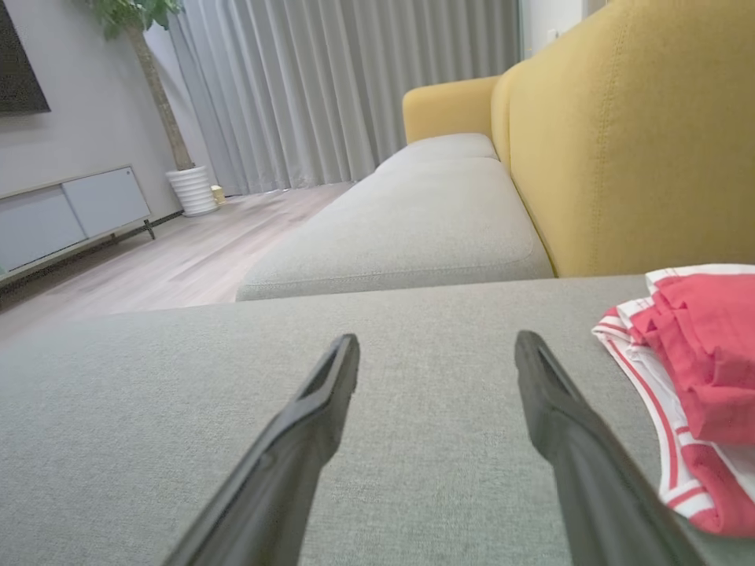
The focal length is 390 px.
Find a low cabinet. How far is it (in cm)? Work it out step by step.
Location: (30, 228)
Edge pixels: (15, 192), (39, 265)
Size in pixels = sqrt((39 - 15)**2 + (265 - 192)**2) = 77 px
Real size ~ 36.3 cm
Distance = focal length * real size / size in pixels = 390 * 36.3 / 77 = 183.9 cm
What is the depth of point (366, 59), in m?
3.327
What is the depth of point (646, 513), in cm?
5.9
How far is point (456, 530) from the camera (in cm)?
18.7
